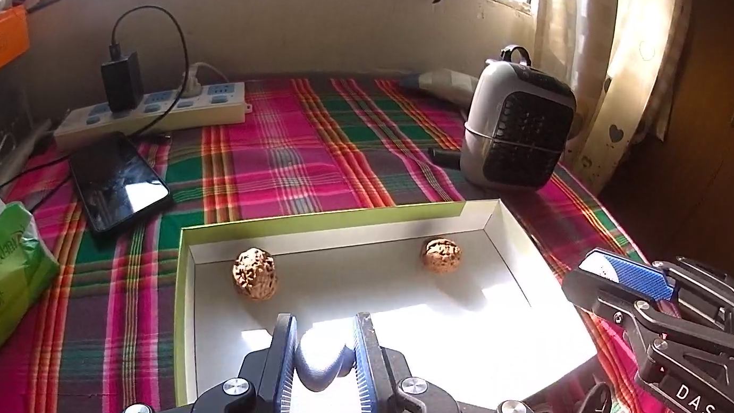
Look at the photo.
Would the NumPy slice img[:, img.shape[1] // 2:] include the dark phone at x=117, y=188?

no

Of the left or right border of the picture, which does the walnut at x=253, y=270 sit nearer to?

left

Would you need to add to the dark phone at x=117, y=188's x-coordinate to reach the centre's x?

yes

Looking at this photo directly, which side of the picture is the walnut at x=253, y=270 on, left or right?

left

If the box at x=492, y=330 were knocked straight sideways toward the closer of the photo's left and right edges, which edge would it head for, right or left?

right

In OpenGL-style texture coordinates with v = 0 at the bottom of the image, which has the greater v, the walnut at x=253, y=270 or the dark phone at x=117, y=188?

the dark phone

